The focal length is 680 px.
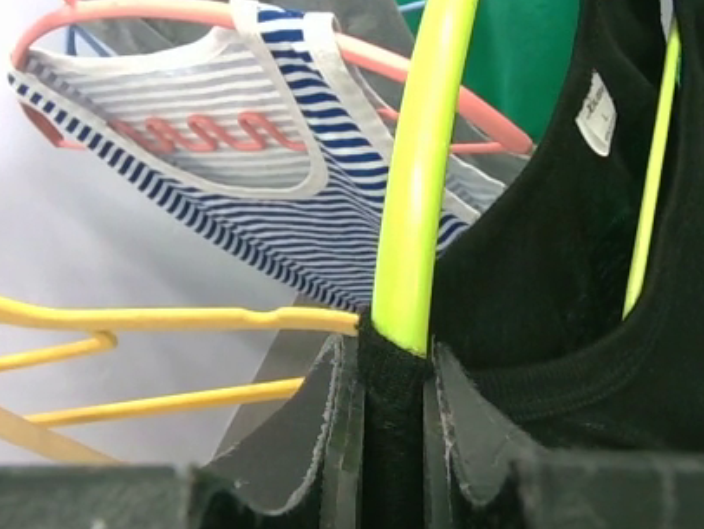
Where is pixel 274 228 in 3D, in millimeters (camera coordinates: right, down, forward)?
(-54, -26, 496)

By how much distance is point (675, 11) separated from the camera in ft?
0.764

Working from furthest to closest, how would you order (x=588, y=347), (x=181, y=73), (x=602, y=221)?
(x=181, y=73) > (x=602, y=221) > (x=588, y=347)

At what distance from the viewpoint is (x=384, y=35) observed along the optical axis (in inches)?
17.52

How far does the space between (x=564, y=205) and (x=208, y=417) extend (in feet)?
2.378

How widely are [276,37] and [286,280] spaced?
12.64 inches

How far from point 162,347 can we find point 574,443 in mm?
679

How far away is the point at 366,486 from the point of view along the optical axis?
0.113 m

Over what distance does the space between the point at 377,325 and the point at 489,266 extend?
61 millimetres

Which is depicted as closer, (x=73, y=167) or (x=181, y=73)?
(x=181, y=73)

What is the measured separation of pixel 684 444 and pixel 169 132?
0.357 meters

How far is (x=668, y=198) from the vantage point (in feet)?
0.724

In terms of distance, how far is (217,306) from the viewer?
84.6 cm

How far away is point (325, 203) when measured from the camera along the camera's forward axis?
429mm

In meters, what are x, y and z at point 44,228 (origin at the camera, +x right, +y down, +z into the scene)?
(-0.296, -0.035, 0.680)

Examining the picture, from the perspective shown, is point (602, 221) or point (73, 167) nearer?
point (602, 221)

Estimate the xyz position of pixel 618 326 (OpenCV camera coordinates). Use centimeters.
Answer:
(7.8, 1.8, 19.3)

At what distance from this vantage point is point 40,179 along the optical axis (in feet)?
2.213

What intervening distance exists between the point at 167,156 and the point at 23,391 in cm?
34.2

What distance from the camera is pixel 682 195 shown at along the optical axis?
22.2 cm

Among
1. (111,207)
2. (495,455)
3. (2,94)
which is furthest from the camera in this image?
(111,207)

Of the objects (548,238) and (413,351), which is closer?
(413,351)

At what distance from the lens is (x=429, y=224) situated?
122 millimetres
